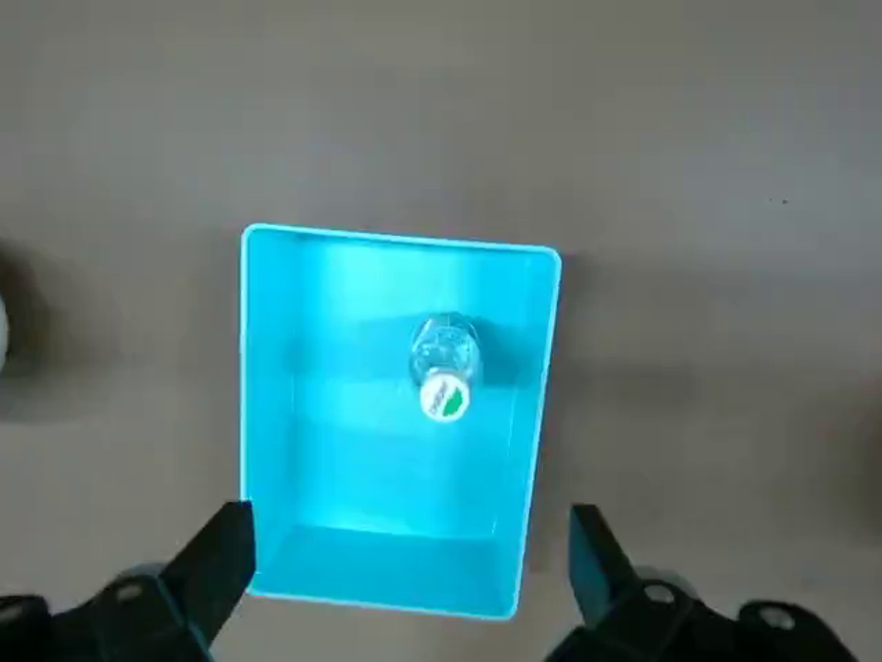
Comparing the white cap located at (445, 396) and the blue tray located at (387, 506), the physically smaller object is the white cap.
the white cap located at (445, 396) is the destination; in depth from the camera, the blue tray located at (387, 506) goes closer
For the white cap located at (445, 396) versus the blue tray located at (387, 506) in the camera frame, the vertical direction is up.
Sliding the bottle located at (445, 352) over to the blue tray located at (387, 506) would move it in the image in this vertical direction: down.
